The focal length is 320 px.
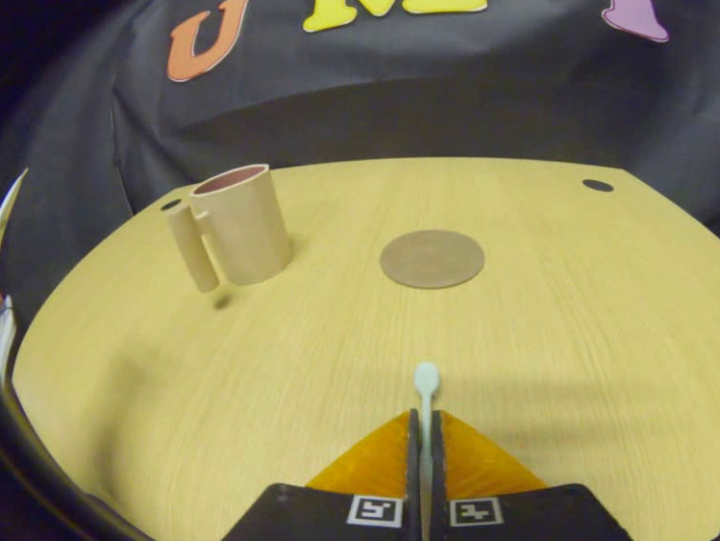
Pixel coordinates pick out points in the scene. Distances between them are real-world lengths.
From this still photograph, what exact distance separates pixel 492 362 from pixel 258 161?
0.69 m

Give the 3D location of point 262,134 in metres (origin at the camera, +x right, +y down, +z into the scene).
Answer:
(-0.237, -0.341, 0.610)

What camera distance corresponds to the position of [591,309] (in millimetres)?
183

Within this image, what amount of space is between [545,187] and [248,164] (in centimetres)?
64.1

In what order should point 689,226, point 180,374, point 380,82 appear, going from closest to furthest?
point 180,374
point 689,226
point 380,82

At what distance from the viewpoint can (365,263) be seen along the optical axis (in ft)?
0.95

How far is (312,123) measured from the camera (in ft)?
1.86

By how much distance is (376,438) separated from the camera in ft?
0.37

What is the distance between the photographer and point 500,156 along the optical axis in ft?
1.68

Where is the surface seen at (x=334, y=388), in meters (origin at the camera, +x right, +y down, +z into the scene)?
(-0.019, 0.081, 0.178)

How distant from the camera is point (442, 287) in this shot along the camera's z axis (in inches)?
9.44

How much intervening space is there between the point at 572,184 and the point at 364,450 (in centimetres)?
50.6

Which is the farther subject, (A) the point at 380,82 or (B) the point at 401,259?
(A) the point at 380,82

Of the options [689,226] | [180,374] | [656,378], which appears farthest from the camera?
[689,226]

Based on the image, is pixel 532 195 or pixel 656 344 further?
pixel 532 195

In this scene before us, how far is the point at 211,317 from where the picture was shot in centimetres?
25.9

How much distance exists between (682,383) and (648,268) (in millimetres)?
154

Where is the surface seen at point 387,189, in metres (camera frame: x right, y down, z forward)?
(0.038, -0.138, 0.448)

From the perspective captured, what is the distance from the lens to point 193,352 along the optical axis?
22.4 cm

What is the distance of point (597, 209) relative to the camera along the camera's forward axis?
31.3 centimetres

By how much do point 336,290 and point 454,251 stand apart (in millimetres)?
116

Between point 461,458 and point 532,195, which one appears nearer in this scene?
point 461,458

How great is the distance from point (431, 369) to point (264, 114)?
26.07 inches
